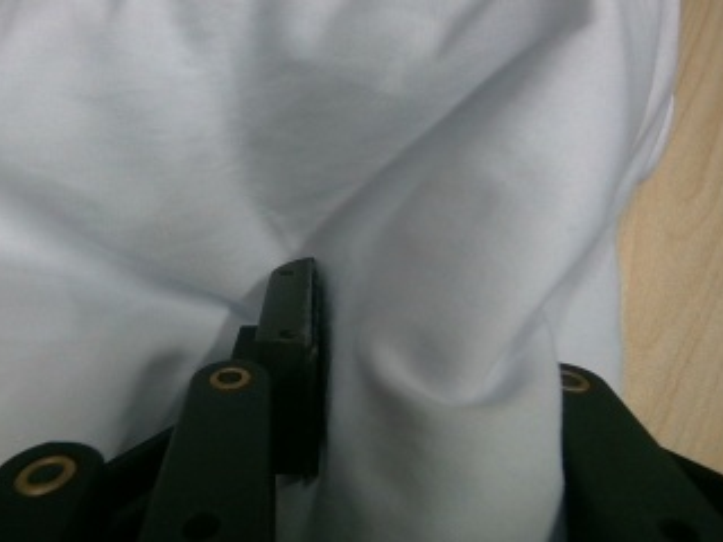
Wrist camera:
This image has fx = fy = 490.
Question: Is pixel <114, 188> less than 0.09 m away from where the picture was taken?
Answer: no

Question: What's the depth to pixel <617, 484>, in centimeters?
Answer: It's about 5.7 cm away.

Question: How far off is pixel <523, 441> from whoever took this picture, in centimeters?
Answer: It's about 6.4 cm away.

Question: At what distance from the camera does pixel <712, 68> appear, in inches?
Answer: I'd say 6.8 in.

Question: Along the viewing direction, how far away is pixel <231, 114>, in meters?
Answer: It's roughly 0.130 m from the lens.

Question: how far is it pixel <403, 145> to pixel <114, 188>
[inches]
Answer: I get 2.9 in.

